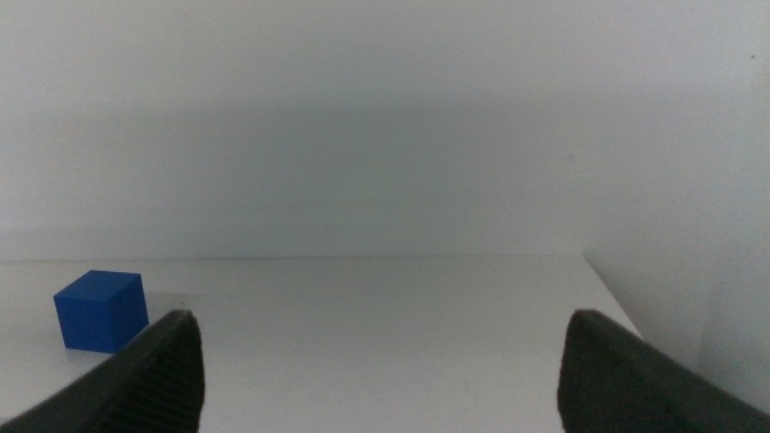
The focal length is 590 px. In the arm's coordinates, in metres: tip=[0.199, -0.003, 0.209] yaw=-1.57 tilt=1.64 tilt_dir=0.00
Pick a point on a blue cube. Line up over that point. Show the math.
Blue cube: at (102, 308)
Spot straight below the gripper: below the picture
Error right in the picture ≈ -0.215 m
Error up in the picture ≈ 0.331 m
Picture right, in the arm's axes = (cos(yaw), sin(yaw)) = (cos(-1.57), sin(-1.57)) = (0.001, -1.000)
Picture up, in the arm's axes = (-sin(yaw), cos(yaw)) = (1.000, 0.001)
Move = error right × picture right + error up × picture up = -0.215 × (0.001, -1.000) + 0.331 × (1.000, 0.001) = (0.331, 0.215) m
Goal = tip + move = (0.199, -0.003) + (0.331, 0.215) = (0.530, 0.212) m
Distance to move = √(0.331² + 0.215²) = 0.395 m
Lined up before moving (within 0.02 m)? 0.395 ≥ 0.02, so no
